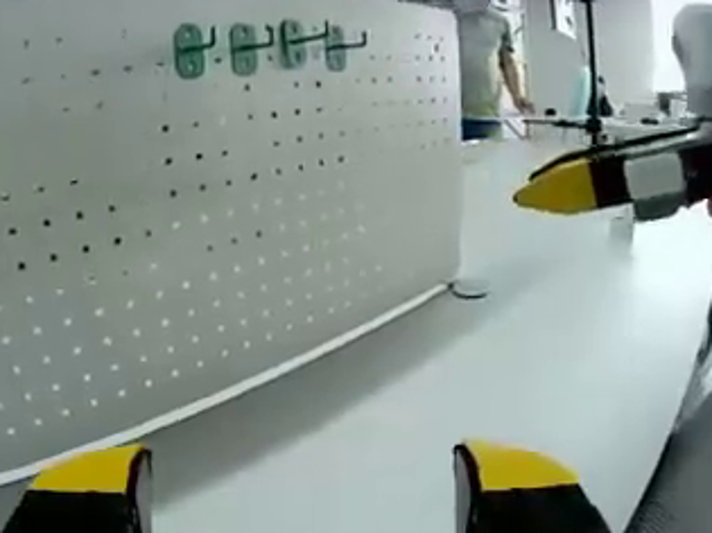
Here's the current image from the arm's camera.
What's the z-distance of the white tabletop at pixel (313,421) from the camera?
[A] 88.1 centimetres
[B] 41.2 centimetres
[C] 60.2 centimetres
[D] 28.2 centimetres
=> B
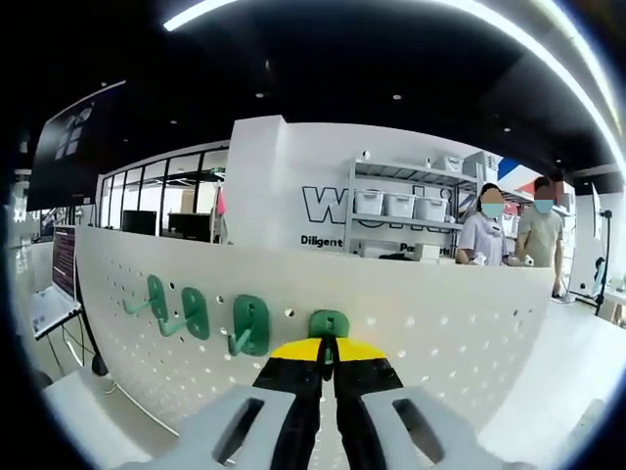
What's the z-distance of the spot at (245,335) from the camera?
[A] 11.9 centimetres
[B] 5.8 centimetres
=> A
